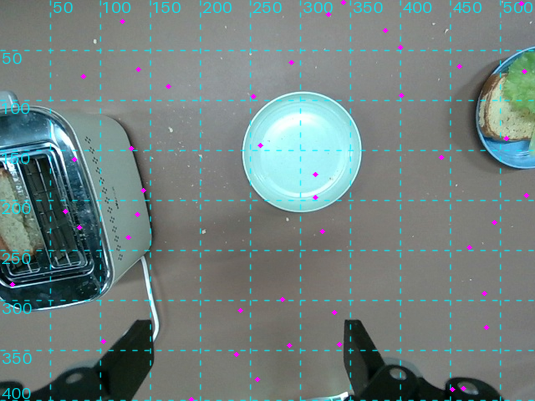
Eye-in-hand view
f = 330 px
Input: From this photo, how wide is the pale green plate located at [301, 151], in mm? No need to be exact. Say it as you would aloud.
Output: two hundred two millimetres
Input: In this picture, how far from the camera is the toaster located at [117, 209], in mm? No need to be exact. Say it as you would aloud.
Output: four hundred forty-six millimetres
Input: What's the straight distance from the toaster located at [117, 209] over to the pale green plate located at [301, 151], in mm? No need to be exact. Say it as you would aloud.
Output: three hundred four millimetres
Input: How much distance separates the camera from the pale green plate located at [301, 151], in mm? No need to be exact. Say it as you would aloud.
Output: five hundred fifty-nine millimetres
